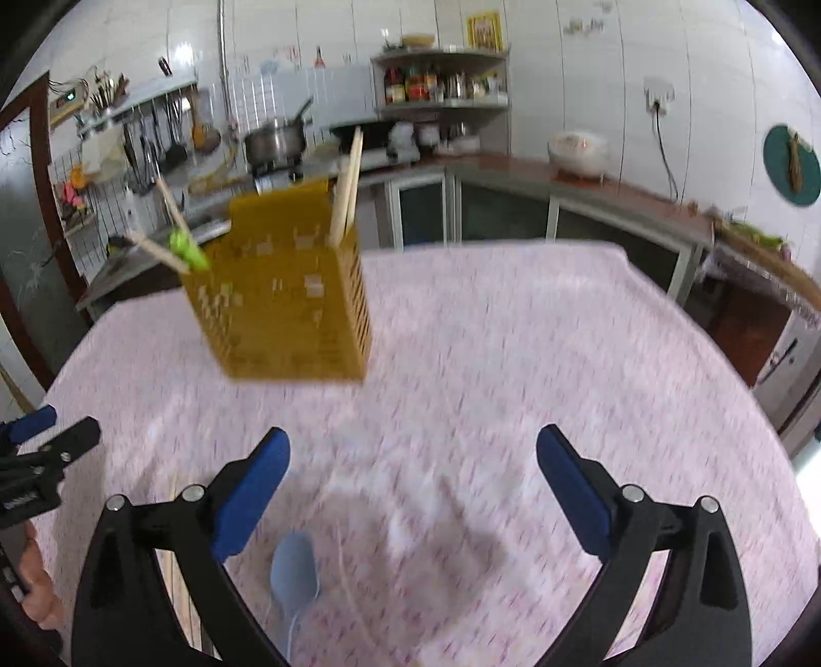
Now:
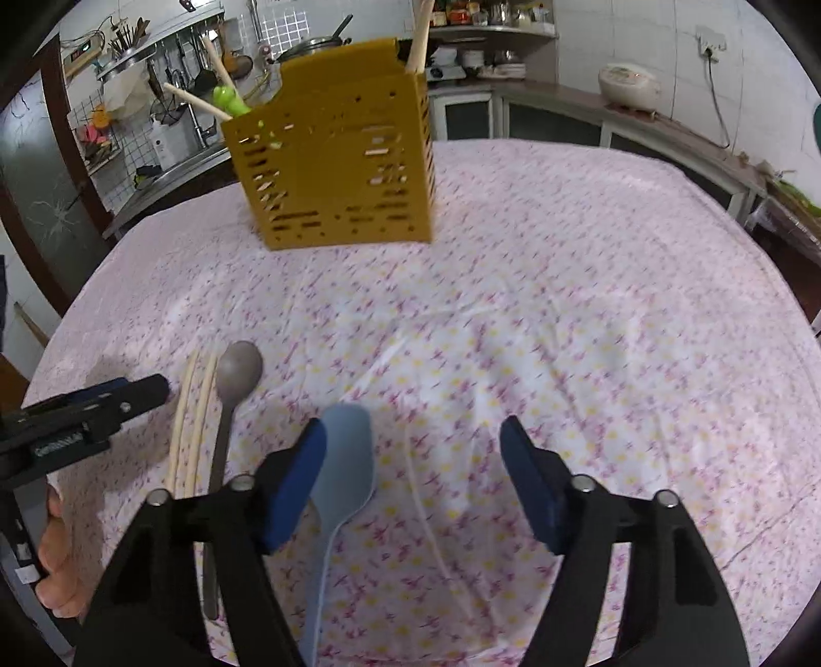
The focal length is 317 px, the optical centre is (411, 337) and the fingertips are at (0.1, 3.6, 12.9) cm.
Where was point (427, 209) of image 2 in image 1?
[357, 357]
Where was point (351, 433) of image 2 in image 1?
[300, 554]
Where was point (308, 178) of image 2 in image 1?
[257, 325]
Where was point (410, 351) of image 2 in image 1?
[342, 490]
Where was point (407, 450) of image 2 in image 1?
[341, 565]
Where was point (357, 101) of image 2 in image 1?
[291, 266]
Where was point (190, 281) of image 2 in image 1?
[163, 399]
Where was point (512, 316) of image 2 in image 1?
[423, 460]
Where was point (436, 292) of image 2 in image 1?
[363, 437]
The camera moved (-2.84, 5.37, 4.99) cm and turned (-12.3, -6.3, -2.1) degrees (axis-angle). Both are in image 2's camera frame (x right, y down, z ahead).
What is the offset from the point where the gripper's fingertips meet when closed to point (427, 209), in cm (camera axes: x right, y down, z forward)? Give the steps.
Same point in image 1: (357, 357)
Lens distortion: too large to triangulate
Depth by eye ~ 22.1 cm
Right of the camera ~ 1.2 cm
Down from the camera ~ -9.4 cm
Offset = (right, down, depth) - fingertips = (1.2, -9.4, 22.1) - (0.1, 3.6, 12.9) = (1.1, -13.0, 9.2) cm
Would closing now pinch that exact spot? no
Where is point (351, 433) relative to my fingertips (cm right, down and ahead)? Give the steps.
Same point in image 1: (300, 554)
Lens distortion: too large to triangulate
Depth by eye ~ 14.1 cm
Right of the camera ~ -2.8 cm
Down from the camera ~ 4.5 cm
Offset = (right, down, depth) - fingertips = (-2.8, 4.5, 14.1) - (0.1, 3.6, 12.9) = (-2.9, 0.9, 1.2) cm
Would closing now pinch that exact spot? maybe
